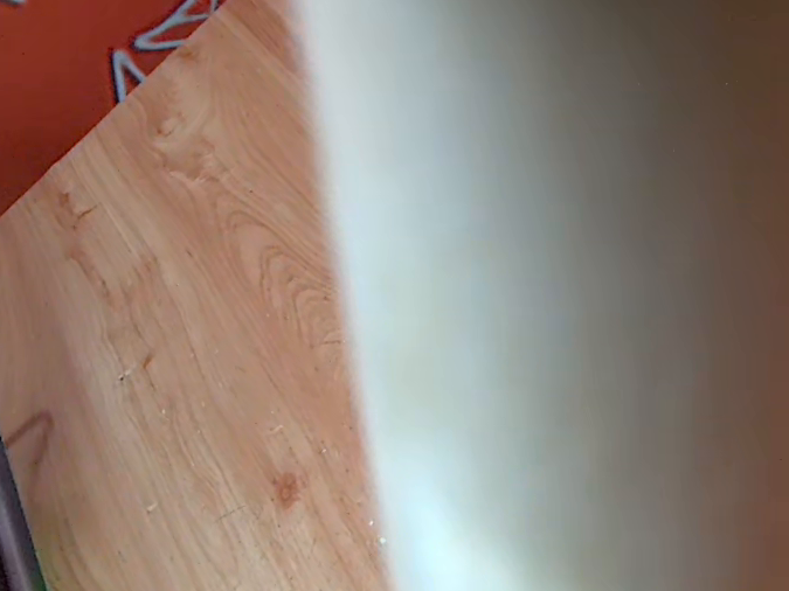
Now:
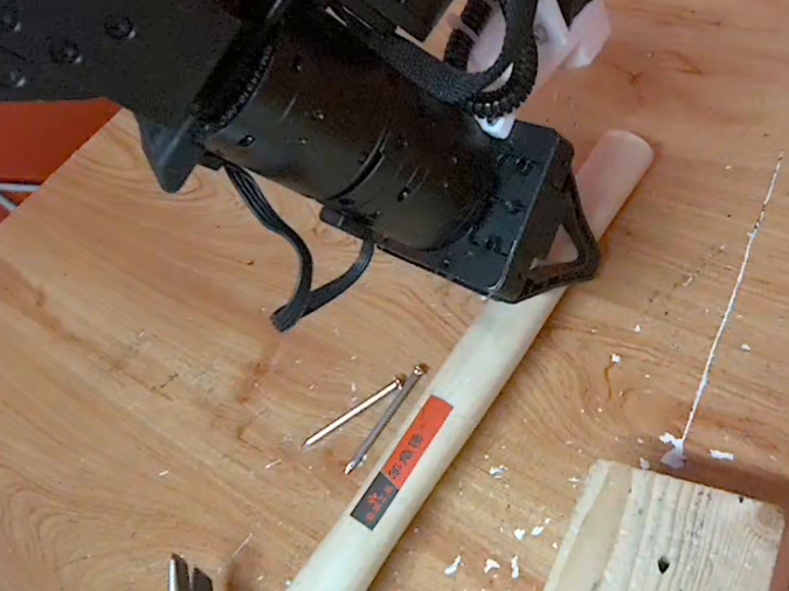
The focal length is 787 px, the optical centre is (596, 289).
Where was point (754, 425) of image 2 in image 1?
out of view
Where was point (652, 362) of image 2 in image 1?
out of view
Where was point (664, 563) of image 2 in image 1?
out of view
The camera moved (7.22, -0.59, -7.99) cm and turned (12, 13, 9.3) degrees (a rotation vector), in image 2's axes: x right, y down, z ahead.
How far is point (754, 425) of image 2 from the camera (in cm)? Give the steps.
In image 1: out of view, so can't triangulate
Depth ≈ 34.8 cm
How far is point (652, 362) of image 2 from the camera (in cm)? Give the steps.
In image 1: out of view, so can't triangulate
Depth ≈ 38.2 cm
